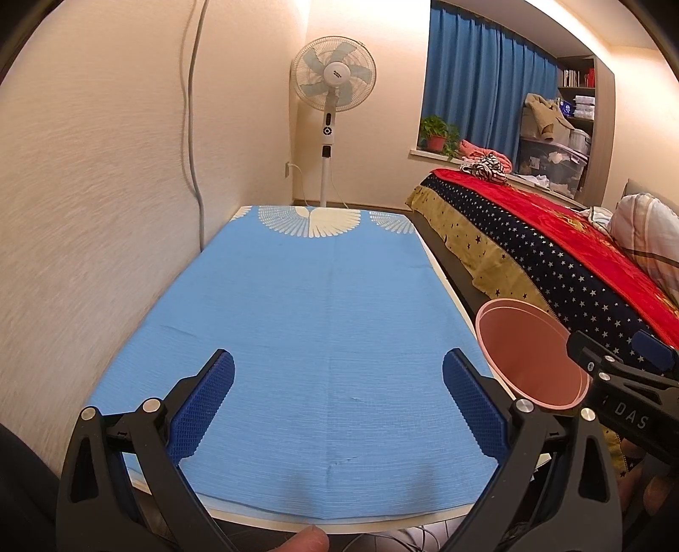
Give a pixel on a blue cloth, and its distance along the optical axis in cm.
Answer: (318, 306), 36.8cm
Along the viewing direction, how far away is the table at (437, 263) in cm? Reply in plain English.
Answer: The table at (437, 263) appears at a camera distance of 50.3cm.
